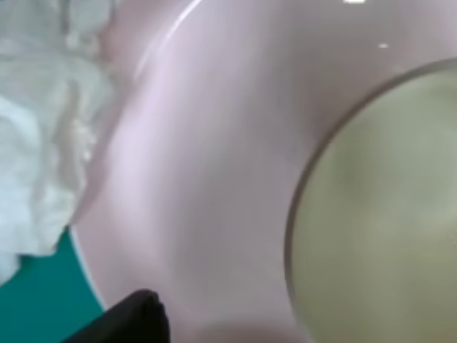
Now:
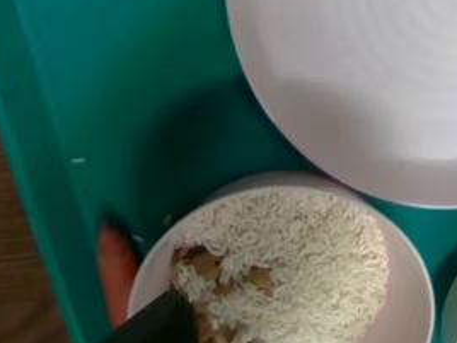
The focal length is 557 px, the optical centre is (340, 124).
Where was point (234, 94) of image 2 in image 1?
out of view
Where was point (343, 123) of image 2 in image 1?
out of view
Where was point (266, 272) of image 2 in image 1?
out of view
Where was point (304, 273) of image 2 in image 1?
out of view
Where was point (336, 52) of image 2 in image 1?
[245, 281]
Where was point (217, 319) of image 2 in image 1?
out of view
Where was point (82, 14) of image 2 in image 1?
out of view
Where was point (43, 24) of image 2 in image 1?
out of view
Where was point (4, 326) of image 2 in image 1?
out of view
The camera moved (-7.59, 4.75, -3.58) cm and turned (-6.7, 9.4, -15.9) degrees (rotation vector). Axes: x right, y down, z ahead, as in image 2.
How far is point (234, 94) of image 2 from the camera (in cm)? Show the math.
Same point in image 1: out of view, so can't triangulate
Estimated depth ~ 23.5 cm
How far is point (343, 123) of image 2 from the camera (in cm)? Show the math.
Same point in image 1: out of view, so can't triangulate
Estimated depth ~ 23.5 cm
